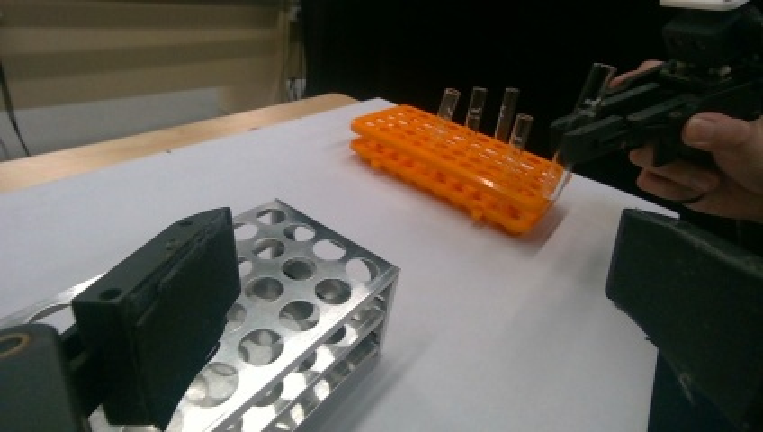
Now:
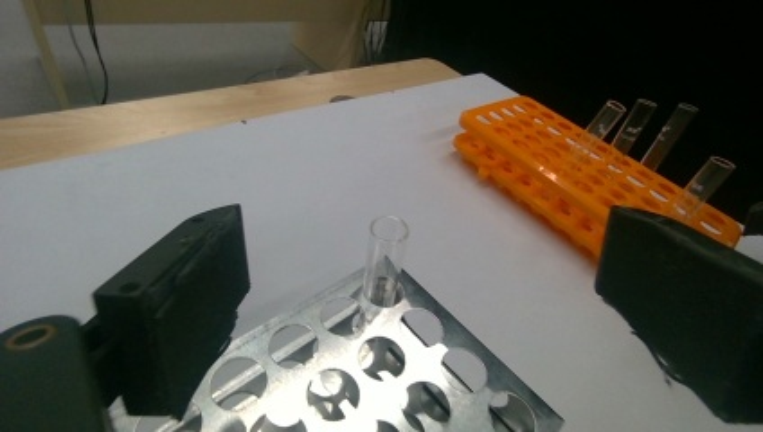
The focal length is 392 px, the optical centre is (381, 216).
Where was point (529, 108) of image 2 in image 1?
[409, 113]
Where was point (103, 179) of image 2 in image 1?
[44, 202]
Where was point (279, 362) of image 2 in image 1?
hidden
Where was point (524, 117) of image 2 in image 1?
[405, 119]
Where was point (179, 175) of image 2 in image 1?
[113, 193]
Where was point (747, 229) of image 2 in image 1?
[559, 164]
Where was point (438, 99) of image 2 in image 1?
[340, 120]
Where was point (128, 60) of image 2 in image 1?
[51, 142]
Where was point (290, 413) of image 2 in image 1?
hidden
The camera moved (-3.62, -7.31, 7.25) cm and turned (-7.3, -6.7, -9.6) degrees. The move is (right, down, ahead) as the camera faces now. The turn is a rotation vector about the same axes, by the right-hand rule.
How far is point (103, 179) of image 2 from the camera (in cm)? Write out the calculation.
Match in image 1: (44, 202)
Lens distortion: small
Corrected for the turn = (44, 202) rotated by (7.3, 6.7, 9.6) degrees = (121, 106)
Shift in y = 106 - 179 = -73 px
Pixels from centre = 106 - 216 = -110 px
Depth = (focal length * move down - pixels from centre * move ahead) / shift = (392 * (-7.31) - (-110) * 7.25) / (-73) = (-2865.52 - (-797.5)) / (-73) = -2068.02 / (-73) = 28.3 cm
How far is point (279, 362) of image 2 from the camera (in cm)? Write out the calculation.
Match in image 1: hidden, so can't triangulate
Depth by eye: about 14.2 cm
